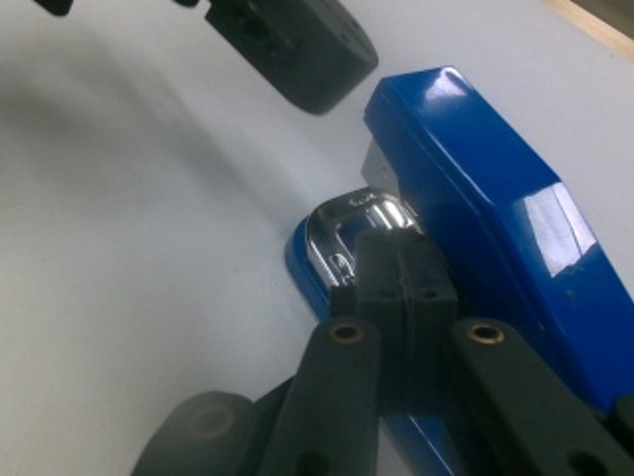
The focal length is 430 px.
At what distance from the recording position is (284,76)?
0.369ft

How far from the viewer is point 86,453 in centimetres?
9.8

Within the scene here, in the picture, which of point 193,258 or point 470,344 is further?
point 193,258

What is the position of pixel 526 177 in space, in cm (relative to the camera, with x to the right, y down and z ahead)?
(4.3, -1.3, 8.6)

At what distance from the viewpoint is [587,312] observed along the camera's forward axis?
78 millimetres

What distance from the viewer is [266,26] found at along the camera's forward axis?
0.105m

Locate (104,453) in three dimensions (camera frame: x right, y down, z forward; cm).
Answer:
(-4.7, 4.8, 9.9)

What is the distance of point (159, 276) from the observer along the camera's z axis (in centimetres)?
12.7

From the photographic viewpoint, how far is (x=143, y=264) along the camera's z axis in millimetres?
129

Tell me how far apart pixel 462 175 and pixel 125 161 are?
4.61 inches

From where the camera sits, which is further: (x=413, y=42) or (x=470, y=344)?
(x=413, y=42)

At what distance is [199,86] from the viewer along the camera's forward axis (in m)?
0.184

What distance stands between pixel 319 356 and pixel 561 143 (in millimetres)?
188

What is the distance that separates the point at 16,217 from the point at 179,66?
93 mm

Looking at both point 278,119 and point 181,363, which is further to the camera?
point 278,119

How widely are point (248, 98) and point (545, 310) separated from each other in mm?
148

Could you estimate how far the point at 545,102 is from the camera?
8.53 inches
